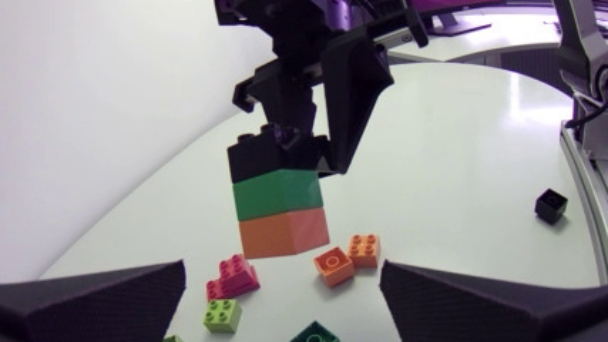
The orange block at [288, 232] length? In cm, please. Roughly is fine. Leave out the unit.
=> 4
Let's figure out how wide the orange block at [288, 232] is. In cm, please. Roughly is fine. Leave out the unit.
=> 2
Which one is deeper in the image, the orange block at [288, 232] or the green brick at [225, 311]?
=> green brick
